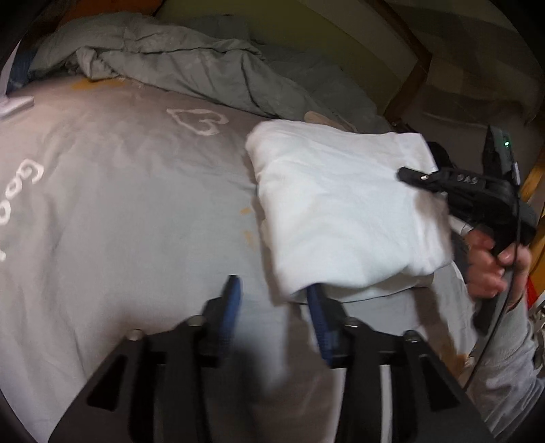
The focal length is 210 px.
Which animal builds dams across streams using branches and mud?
Beavers build dams from branches and mud.
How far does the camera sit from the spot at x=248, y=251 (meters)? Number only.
0.148
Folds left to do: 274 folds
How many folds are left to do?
274 folds
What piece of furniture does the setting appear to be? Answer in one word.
Bed
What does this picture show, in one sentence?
A folded piece of white cloth lies on a grey sheet, with black gripper jaws in front of it and a hand holding another black gripper at the right.
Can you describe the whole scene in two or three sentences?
A folded white cloth rests on a grey sheet that has some pale printed shapes on it, and more grey fabric is bunched up at the back. Black gripper fingers reach in from the bottom edge. At the right, a person's hand holds another black gripper that is touching the white cloth.
